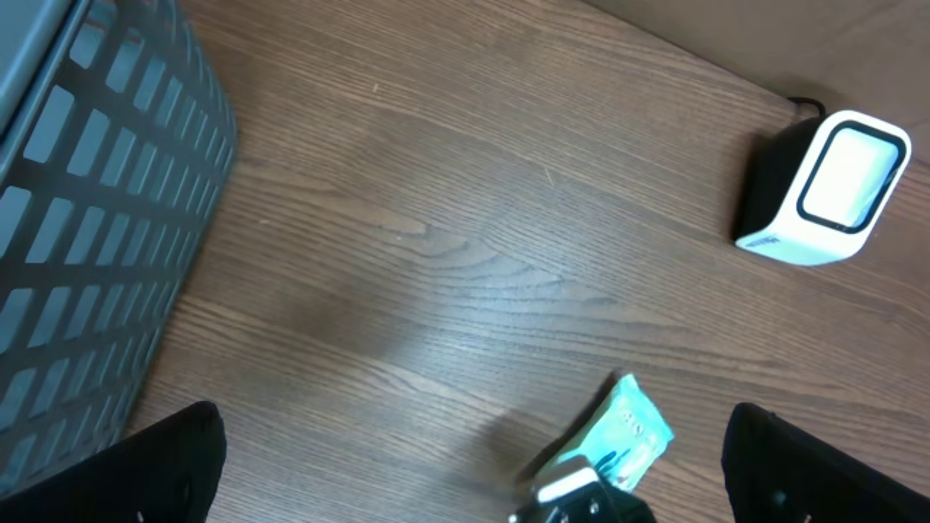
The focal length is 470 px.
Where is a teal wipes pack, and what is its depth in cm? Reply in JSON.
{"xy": [625, 436], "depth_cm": 39.5}
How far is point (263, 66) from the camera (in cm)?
39.9
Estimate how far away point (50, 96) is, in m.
0.161
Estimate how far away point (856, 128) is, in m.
0.381
